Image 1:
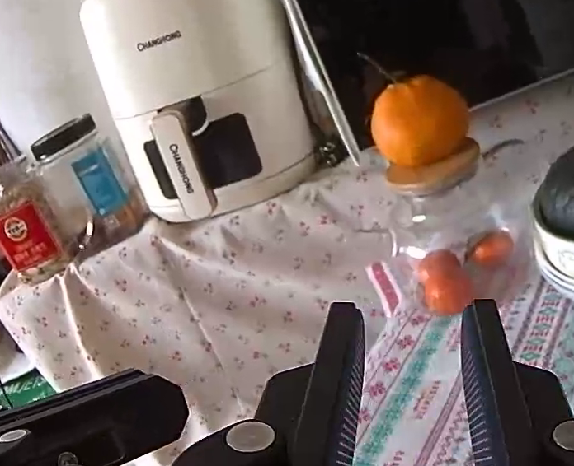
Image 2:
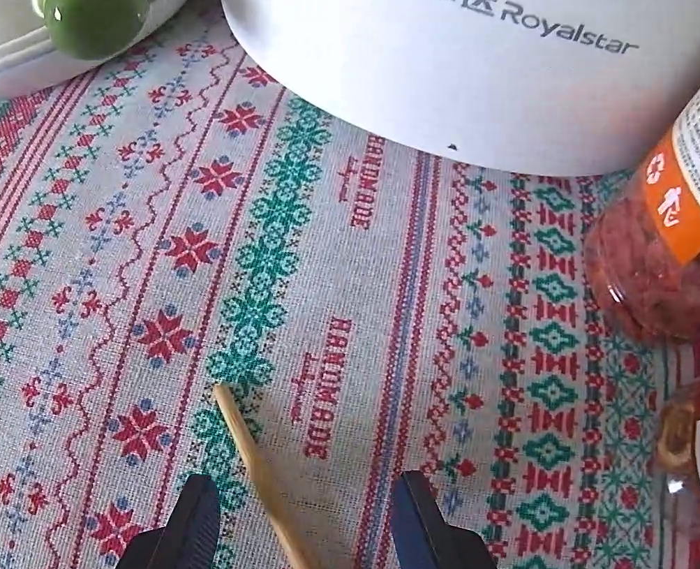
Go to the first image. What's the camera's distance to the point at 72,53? 93.7 cm
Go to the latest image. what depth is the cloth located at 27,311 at 14.2 cm
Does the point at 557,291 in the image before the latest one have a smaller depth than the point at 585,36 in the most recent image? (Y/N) N
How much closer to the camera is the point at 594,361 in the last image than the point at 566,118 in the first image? 46.9 cm
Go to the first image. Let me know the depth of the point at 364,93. 59.3 cm
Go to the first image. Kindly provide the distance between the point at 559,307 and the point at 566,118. 26.7 cm
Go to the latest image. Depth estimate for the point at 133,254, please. 15.4 cm
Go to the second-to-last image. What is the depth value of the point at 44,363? 80.1 cm
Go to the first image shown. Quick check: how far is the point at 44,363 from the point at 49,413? 73.6 cm
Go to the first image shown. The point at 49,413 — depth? 13.9 cm
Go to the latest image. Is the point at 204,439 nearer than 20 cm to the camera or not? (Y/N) Y
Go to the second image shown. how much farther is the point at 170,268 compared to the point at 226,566 3.6 cm
